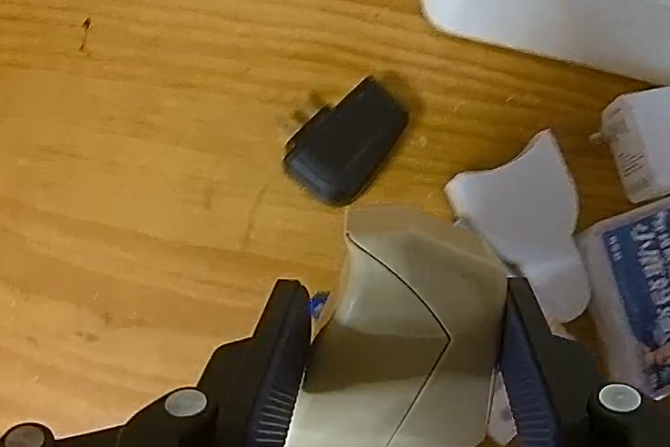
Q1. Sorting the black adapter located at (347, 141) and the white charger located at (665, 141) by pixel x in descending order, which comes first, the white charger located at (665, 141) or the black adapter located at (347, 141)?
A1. the white charger

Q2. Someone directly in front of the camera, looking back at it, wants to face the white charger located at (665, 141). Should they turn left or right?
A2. left

